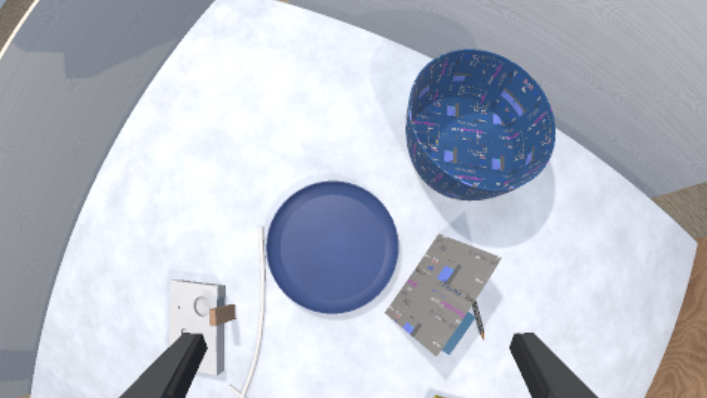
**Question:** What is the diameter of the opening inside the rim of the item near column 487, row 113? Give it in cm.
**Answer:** 18.2 cm

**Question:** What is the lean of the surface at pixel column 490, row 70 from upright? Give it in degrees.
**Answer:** 2 deg

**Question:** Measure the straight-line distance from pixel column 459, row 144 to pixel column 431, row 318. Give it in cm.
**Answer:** 25.1 cm

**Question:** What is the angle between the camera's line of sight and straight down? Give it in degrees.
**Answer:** 12 deg

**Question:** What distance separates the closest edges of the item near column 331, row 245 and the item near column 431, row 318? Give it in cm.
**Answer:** 2.6 cm

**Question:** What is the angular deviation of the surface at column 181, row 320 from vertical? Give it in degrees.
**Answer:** 89 deg

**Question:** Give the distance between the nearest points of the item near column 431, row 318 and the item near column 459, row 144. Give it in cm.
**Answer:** 5.2 cm

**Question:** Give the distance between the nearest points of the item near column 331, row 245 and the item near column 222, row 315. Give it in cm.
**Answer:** 7.7 cm

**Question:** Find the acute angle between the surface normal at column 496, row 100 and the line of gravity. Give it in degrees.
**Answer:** 81 deg

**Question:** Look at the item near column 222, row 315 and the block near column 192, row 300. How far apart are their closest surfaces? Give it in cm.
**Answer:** 0.7 cm

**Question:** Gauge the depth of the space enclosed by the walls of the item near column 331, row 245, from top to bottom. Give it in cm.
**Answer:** 1.5 cm

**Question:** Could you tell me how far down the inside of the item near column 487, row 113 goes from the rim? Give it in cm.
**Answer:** 11.2 cm

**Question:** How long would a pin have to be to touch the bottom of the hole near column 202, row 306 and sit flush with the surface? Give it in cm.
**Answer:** 0.7 cm

